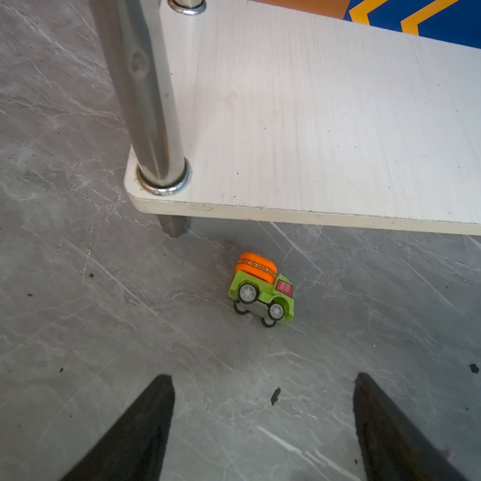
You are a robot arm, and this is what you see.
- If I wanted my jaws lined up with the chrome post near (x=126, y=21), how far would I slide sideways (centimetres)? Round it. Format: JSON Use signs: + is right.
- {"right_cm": -4}
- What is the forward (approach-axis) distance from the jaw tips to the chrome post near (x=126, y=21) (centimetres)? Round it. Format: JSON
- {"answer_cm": 4}
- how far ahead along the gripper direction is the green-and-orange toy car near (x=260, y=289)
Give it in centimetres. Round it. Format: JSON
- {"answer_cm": 9}
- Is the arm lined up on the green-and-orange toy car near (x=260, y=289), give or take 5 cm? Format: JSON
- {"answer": true}
